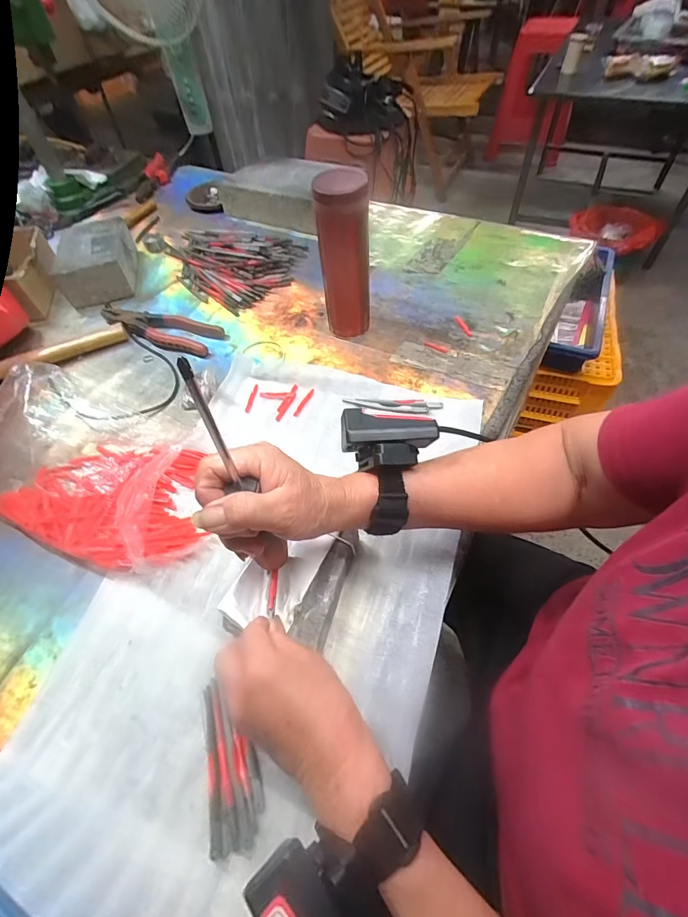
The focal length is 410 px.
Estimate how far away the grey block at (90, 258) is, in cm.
67.0
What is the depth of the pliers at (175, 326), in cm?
59.0
